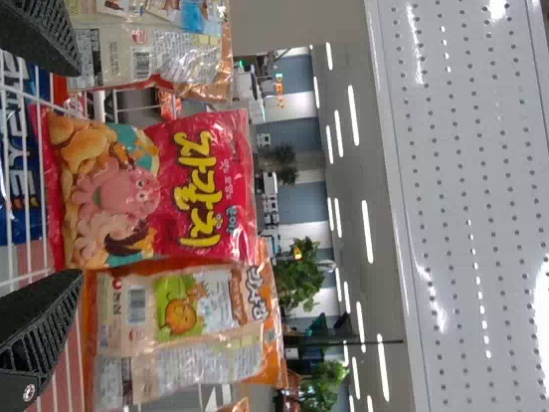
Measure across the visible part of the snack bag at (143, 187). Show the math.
Physical size ≈ 20.9 cm
Endpoints: (48, 191), (252, 184)
Size in the image = √((252 - 48)² + (191 - 184)²) = 204 px
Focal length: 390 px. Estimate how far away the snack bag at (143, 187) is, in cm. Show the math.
Depth = focal length × physical size / size in the image = 390 × 20.9 / 204 = 40.0 cm
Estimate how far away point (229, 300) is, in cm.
42.3
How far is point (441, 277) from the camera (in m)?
0.42
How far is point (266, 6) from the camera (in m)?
1.78
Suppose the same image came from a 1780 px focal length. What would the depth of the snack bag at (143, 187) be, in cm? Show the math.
Depth = focal length × physical size / size in the image = 1780 × 20.9 / 204 = 182.4 cm
